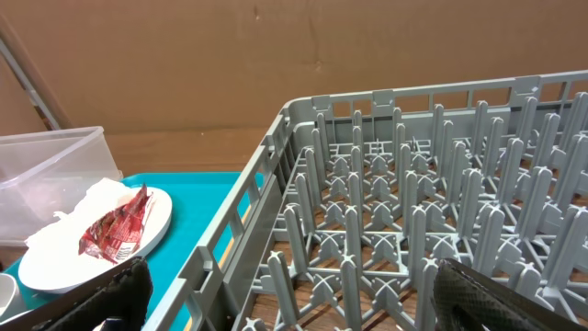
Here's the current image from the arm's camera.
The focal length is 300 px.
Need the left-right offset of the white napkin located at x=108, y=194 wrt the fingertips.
277 mm to the left.
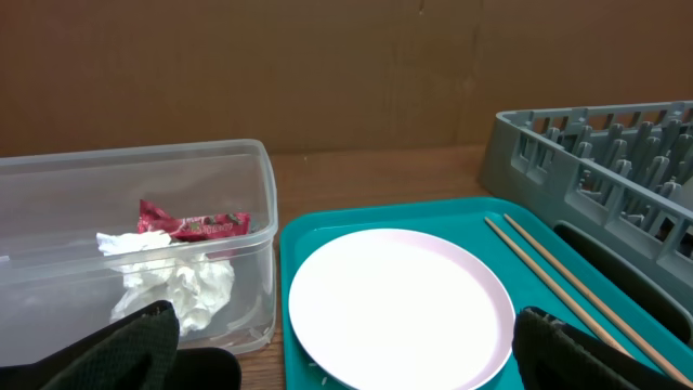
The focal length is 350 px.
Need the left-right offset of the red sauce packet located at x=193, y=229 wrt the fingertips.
150 mm to the left.
